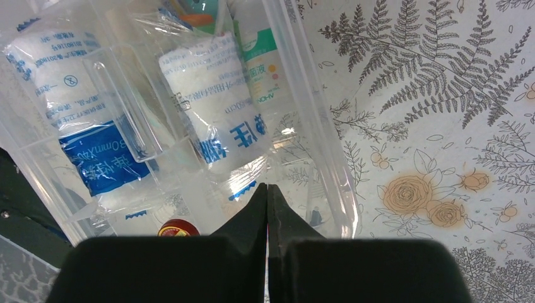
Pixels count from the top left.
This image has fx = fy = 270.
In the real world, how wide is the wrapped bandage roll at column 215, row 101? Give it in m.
0.026

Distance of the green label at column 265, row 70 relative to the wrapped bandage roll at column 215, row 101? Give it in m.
0.087

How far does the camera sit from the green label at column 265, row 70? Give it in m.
0.180

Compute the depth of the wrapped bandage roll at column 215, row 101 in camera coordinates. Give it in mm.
103

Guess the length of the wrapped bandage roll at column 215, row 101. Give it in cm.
5.0

